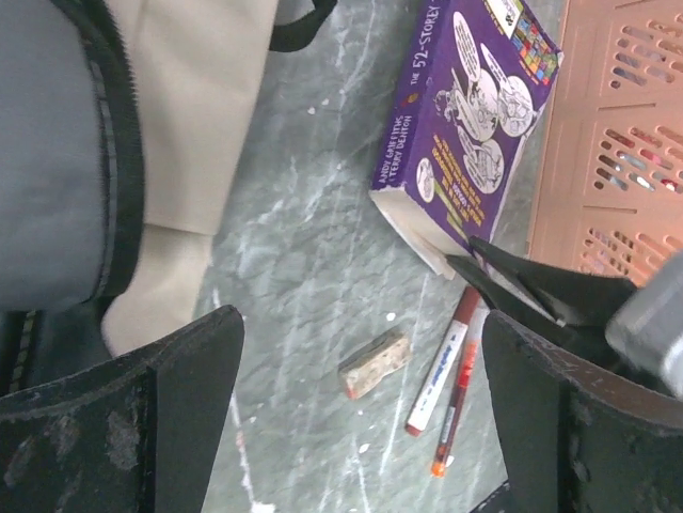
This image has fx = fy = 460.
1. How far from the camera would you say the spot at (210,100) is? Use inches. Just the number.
7.2
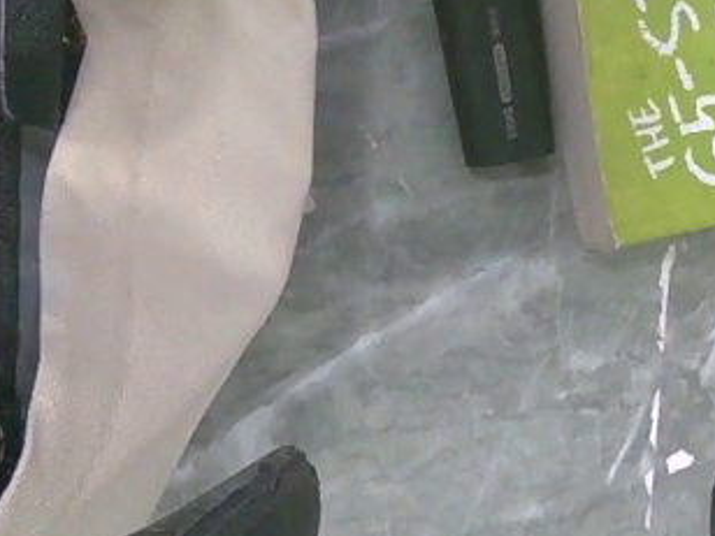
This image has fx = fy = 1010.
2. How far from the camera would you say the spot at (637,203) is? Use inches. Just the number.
9.8
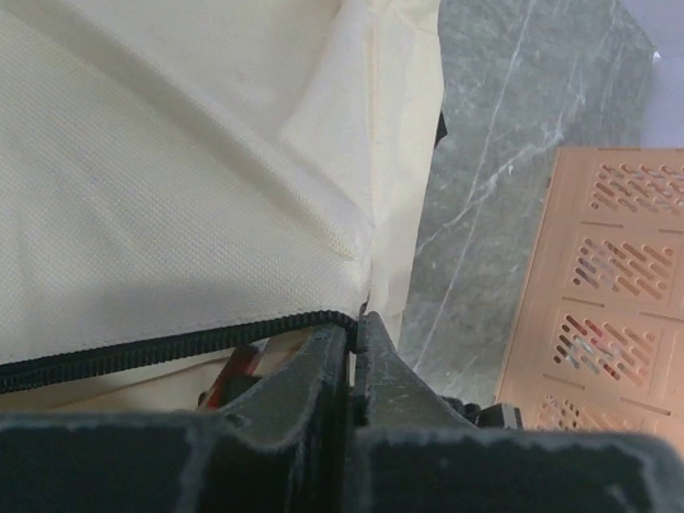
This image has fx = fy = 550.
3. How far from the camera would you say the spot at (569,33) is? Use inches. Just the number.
22.5
